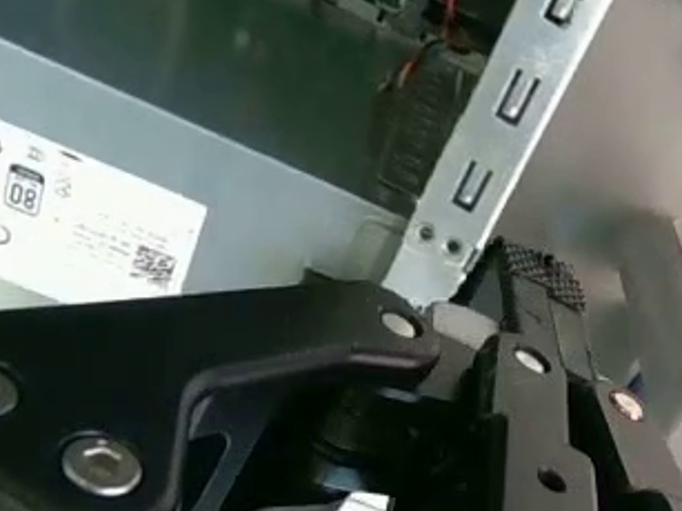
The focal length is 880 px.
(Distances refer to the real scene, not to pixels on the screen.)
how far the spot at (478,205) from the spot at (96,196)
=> approx. 94 mm
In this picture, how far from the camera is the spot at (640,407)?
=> approx. 126 mm
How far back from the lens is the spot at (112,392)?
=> approx. 85 mm
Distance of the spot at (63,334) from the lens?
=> approx. 90 mm
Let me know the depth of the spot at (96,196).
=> approx. 225 mm
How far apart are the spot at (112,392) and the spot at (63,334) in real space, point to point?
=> approx. 9 mm
